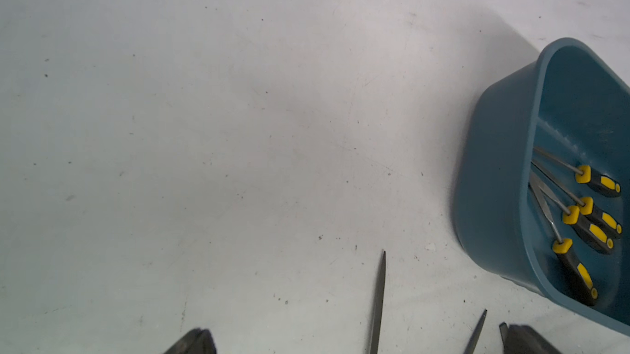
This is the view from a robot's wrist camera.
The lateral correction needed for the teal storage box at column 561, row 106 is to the right.
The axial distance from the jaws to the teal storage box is 195 mm.
